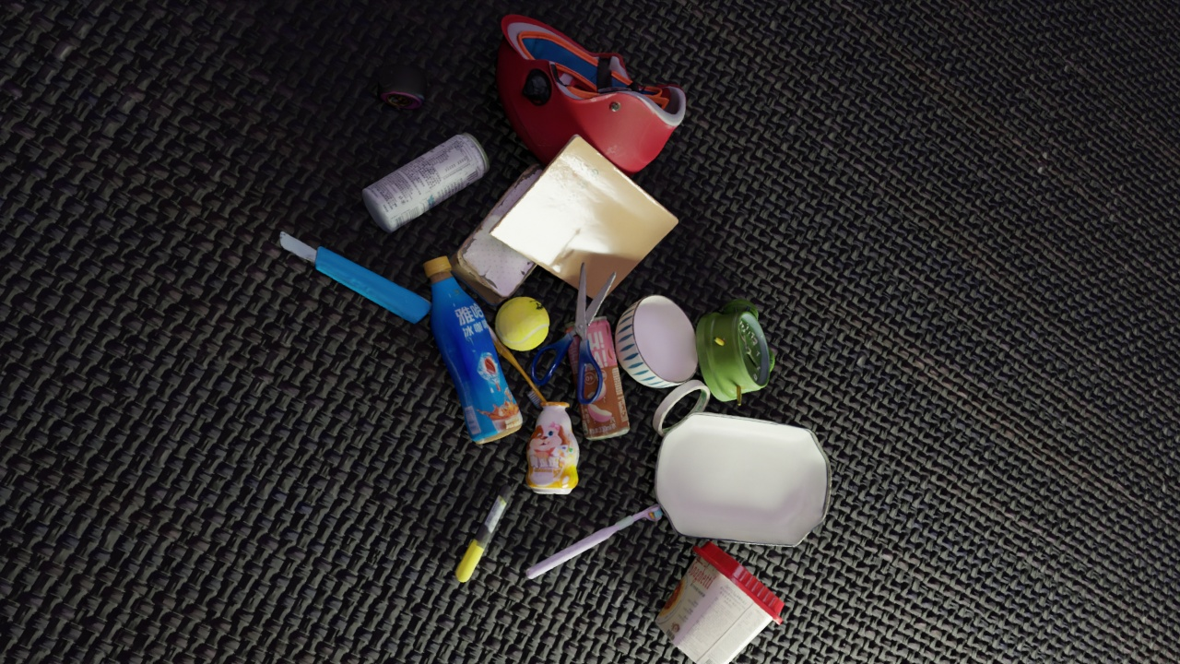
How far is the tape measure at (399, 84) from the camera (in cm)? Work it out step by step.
Opposite edges: (377, 87), (427, 87)
Real size across the view ≈ 5.8 cm
Size in the image = 427 - 377 = 50 px
Focal length ≈ 850 px
Depth = focal length · real size / size in the image = 850 · 5.8 / 50 = 98.6 cm
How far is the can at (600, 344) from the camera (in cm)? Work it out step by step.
Opposite edges: (588, 323), (612, 438)
Real size across the view ≈ 14.5 cm
Size in the image = √((612 - 588)² + (438 - 323)²) = 117 px
Depth = focal length · real size / size in the image = 850 · 14.5 / 117 = 105.3 cm
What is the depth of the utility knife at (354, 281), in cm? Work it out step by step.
Opposite edges: (280, 240), (427, 315)
Real size across the view ≈ 18.9 cm
Size in the image = √((427 - 280)² + (315 - 240)²) = 165 px
Depth = focal length · real size / size in the image = 850 · 18.9 / 165 = 97.4 cm
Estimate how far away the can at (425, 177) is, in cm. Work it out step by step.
Opposite edges: (370, 215), (482, 147)
Real size across the view ≈ 15.5 cm
Size in the image = √((482 - 370)² + (215 - 147)²) = 131 px
Depth = focal length · real size / size in the image = 850 · 15.5 / 131 = 100.6 cm
